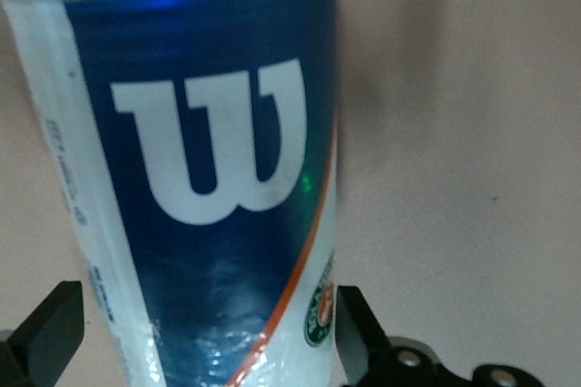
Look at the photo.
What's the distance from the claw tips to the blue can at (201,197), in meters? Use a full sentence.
The blue can at (201,197) lies roughly 0.094 m from the fingertips.

